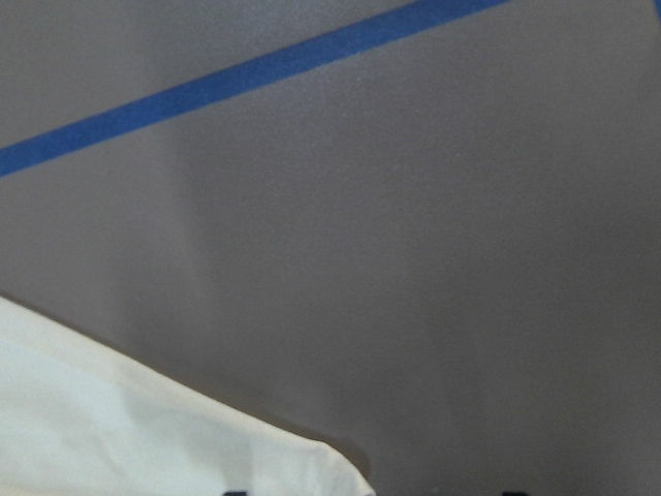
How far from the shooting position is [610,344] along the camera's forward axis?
153 millimetres

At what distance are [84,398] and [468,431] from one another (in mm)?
135

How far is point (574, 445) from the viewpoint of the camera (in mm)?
154

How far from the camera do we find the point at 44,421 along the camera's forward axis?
6.80 inches

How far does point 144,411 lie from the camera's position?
6.62 inches

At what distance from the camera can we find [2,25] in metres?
0.178

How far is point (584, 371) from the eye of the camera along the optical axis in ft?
0.504

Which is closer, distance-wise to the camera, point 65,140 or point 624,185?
point 624,185

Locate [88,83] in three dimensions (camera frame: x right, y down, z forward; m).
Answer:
(-0.089, -0.060, 0.174)

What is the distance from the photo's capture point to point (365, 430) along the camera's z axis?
16.2 centimetres

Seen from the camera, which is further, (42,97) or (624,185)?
(42,97)

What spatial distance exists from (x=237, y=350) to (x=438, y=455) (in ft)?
0.251

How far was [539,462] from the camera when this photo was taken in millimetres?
155

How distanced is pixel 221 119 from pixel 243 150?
0.014 meters

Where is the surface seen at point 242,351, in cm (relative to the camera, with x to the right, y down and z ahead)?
(-3.1, 3.7, 16.7)

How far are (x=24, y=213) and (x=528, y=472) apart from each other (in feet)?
0.653

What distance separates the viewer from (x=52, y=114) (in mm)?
175

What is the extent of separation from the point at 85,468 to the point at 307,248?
0.112 m

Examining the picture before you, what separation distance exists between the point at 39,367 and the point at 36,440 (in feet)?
0.088

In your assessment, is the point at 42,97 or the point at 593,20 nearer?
the point at 593,20

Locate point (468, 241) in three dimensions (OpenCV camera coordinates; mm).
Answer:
(45, -2, 158)
